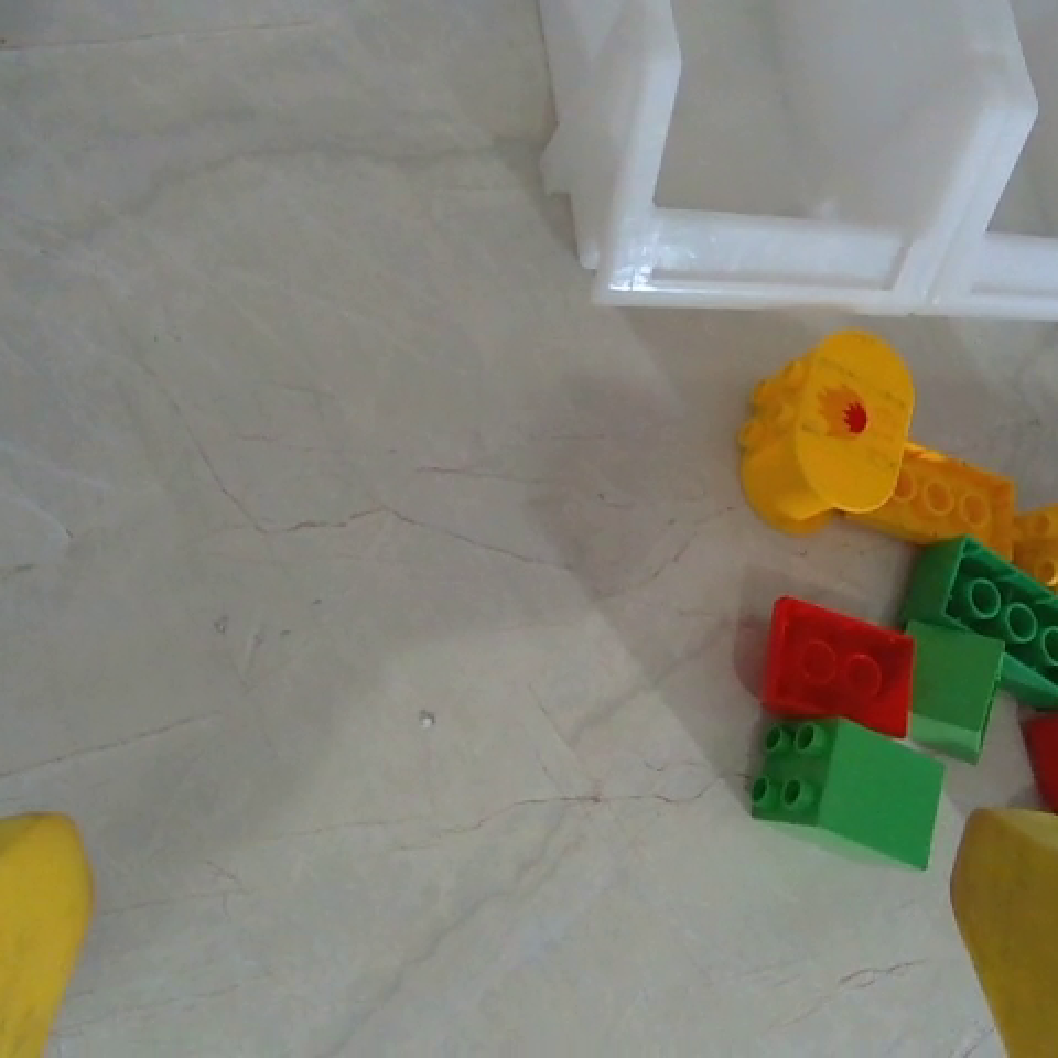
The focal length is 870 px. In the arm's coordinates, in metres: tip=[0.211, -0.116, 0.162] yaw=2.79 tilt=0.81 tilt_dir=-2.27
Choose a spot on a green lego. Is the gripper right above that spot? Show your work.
Green lego: at (836, 781)
Going straight down, the gripper lands at: (328, 822)
Gap right in the image: about 0.133 m
Gap up in the image: about 0.009 m
Image right, in the arm's axes = (cos(yaw), sin(yaw)) = (cos(2.79), sin(2.79)) = (-0.939, 0.344)
Image up, in the arm's axes = (-sin(yaw), cos(yaw)) = (-0.344, -0.939)
Move = gap right * image right + gap up * image up = 0.133 * (-0.939, 0.344) + 0.009 * (-0.344, -0.939) = (-0.128, 0.037) m
Target = tip + move = (0.211, -0.116) + (-0.128, 0.037) = (0.083, -0.079) m
Distance to move = sqrt((-0.128)^2 + 0.037^2) = 0.133 m
Lined up (within 0.02 m)? 0.133 >= 0.02, so no
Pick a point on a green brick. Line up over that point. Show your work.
Green brick: at (957, 662)
Going straight down, the gripper lands at: (328, 822)
Gap right in the image: about 0.187 m
Gap up in the image: about 0.044 m
Image right, in the arm's axes = (cos(yaw), sin(yaw)) = (cos(2.79), sin(2.79)) = (-0.939, 0.344)
Image up, in the arm's axes = (-sin(yaw), cos(yaw)) = (-0.344, -0.939)
Move = gap right * image right + gap up * image up = 0.187 * (-0.939, 0.344) + 0.044 * (-0.344, -0.939) = (-0.191, 0.023) m
Target = tip + move = (0.211, -0.116) + (-0.191, 0.023) = (0.020, -0.093) m
Distance to move = sqrt((-0.191)^2 + 0.023^2) = 0.192 m
Lined up before the move (within 0.02 m)? 0.192 >= 0.02, so no
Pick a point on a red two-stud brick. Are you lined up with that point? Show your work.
Red two-stud brick: at (829, 662)
Going straight down, the gripper lands at: (328, 822)
Gap right in the image: about 0.143 m
Gap up in the image: about 0.044 m
Image right, in the arm's axes = (cos(yaw), sin(yaw)) = (cos(2.79), sin(2.79)) = (-0.939, 0.344)
Image up, in the arm's axes = (-sin(yaw), cos(yaw)) = (-0.344, -0.939)
Move = gap right * image right + gap up * image up = 0.143 * (-0.939, 0.344) + 0.044 * (-0.344, -0.939) = (-0.149, 0.008) m
Target = tip + move = (0.211, -0.116) + (-0.149, 0.008) = (0.062, -0.108) m
Distance to move = sqrt((-0.149)^2 + 0.008^2) = 0.149 m
Lined up (within 0.02 m)? 0.149 >= 0.02, so no
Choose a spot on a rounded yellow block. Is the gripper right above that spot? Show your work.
Rounded yellow block: at (825, 430)
Going straight down, the gripper lands at: (328, 822)
Gap right in the image: about 0.140 m
Gap up in the image: about 0.113 m
Image right, in the arm's axes = (cos(yaw), sin(yaw)) = (cos(2.79), sin(2.79)) = (-0.939, 0.344)
Image up, in the arm's axes = (-sin(yaw), cos(yaw)) = (-0.344, -0.939)
Move = gap right * image right + gap up * image up = 0.140 * (-0.939, 0.344) + 0.113 * (-0.344, -0.939) = (-0.170, -0.058) m
Target = tip + move = (0.211, -0.116) + (-0.170, -0.058) = (0.041, -0.174) m
Distance to move = sqrt((-0.170)^2 + (-0.058)^2) = 0.180 m
Lined up (within 0.02 m)? 0.180 >= 0.02, so no
